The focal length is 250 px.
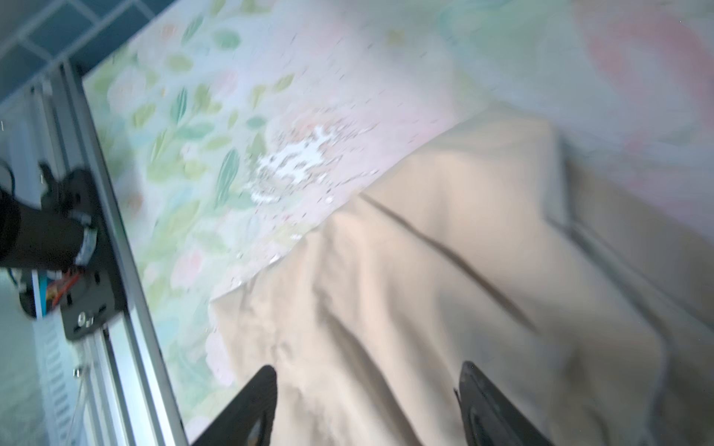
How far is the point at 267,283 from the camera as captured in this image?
203mm

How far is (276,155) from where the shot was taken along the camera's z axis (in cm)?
27.2

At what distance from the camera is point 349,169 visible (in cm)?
25.0

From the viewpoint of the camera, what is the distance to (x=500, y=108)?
0.230 meters

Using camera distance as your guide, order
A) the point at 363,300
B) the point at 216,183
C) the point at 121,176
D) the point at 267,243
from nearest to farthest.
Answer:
the point at 363,300
the point at 267,243
the point at 216,183
the point at 121,176

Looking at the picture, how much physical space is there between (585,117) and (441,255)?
181 mm

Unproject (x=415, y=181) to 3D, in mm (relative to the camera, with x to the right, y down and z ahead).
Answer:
(38, -34, 182)

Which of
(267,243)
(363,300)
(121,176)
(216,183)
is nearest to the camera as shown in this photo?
(363,300)

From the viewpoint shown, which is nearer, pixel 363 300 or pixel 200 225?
pixel 363 300

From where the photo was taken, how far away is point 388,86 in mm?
261

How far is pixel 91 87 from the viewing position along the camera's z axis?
1.189ft

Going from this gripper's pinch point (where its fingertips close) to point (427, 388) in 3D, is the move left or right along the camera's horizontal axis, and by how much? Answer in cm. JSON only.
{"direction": "right", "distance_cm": 4.0}

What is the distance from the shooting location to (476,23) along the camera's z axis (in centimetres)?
25.5

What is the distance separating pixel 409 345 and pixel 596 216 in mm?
176

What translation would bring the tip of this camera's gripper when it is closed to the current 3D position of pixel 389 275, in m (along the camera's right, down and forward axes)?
(0.020, -0.022, 0.080)

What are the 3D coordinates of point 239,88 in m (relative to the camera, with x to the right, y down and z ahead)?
(-0.149, -0.163, 0.304)

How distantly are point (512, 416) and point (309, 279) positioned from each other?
14.5 cm

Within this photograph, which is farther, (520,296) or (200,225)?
(200,225)

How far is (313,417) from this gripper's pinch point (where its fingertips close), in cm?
11.0

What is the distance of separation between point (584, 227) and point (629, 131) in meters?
0.086

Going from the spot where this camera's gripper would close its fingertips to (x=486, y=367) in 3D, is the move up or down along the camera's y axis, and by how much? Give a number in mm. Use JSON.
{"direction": "down", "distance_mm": 24}

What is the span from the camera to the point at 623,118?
0.208m

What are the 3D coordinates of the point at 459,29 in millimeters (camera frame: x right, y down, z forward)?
(99, -194, 258)

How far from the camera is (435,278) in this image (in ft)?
0.535

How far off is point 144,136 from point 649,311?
52.8cm

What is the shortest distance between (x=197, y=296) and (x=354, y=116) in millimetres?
236
